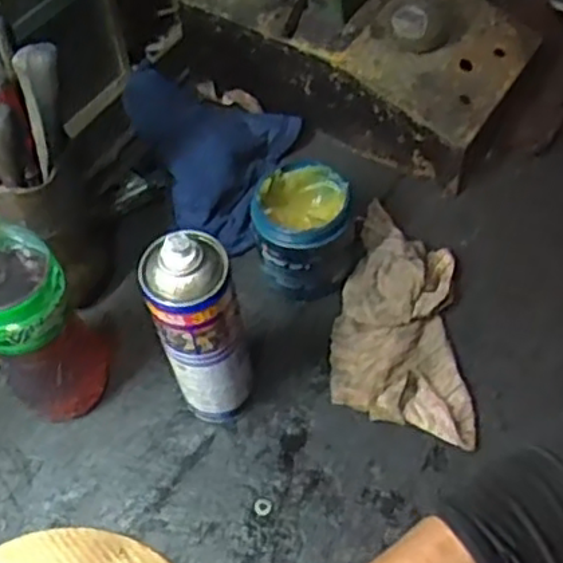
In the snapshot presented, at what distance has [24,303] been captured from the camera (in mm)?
564

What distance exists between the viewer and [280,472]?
0.690 m

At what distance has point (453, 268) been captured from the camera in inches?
30.48

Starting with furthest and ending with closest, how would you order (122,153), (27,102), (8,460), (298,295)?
(122,153) > (298,295) > (8,460) > (27,102)

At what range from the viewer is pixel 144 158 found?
84.3cm

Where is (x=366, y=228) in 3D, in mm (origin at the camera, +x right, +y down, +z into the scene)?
(83, -52, 801)

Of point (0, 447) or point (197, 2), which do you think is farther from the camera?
point (197, 2)

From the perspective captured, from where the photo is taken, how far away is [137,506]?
0.683 meters

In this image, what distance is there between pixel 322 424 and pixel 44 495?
9.62 inches

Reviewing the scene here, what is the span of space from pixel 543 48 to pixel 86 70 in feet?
1.670

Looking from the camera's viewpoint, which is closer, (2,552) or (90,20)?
(2,552)

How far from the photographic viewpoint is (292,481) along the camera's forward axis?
68.5 cm

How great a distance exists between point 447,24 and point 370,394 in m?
0.395

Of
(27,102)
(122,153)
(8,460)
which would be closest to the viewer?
(27,102)

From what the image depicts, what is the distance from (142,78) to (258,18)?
5.34 inches

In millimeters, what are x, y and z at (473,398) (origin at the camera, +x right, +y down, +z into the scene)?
(170, 103, 730)

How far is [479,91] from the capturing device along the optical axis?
808 mm

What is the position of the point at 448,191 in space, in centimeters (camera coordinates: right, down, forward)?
(17.0, -9.3, 83.7)

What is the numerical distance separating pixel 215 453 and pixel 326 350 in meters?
0.139

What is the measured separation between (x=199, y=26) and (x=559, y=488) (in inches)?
24.94

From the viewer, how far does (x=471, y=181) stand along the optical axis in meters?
0.837

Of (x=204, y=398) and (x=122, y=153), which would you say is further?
(x=122, y=153)

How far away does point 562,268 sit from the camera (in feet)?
2.589
